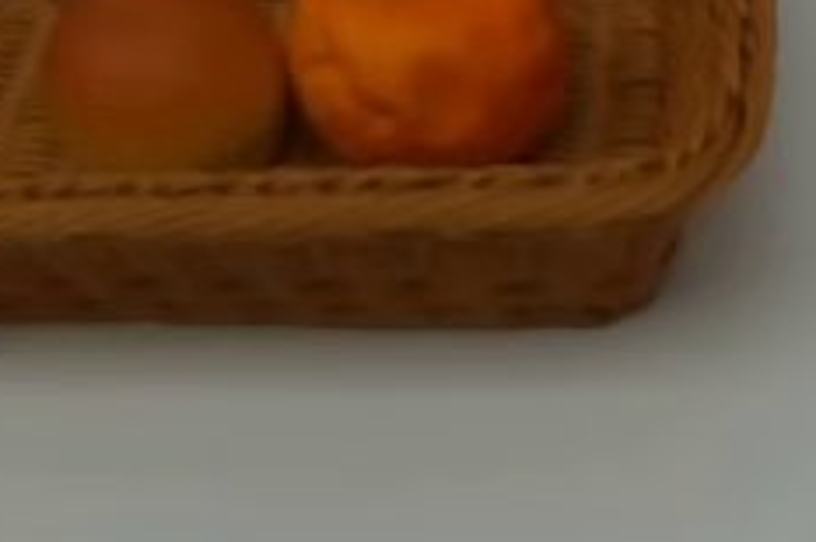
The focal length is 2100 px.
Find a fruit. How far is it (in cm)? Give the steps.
Pixel: (425, 43)
Opposite edges: (292, 43), (569, 43)
Apparent size = 569 - 292 = 277 px
Physical size ~ 7.3 cm
Depth = focal length * physical size / apparent size = 2100 * 7.3 / 277 = 55.3 cm
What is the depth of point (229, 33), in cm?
56.2
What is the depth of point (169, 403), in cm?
54.7
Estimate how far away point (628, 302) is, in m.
0.542
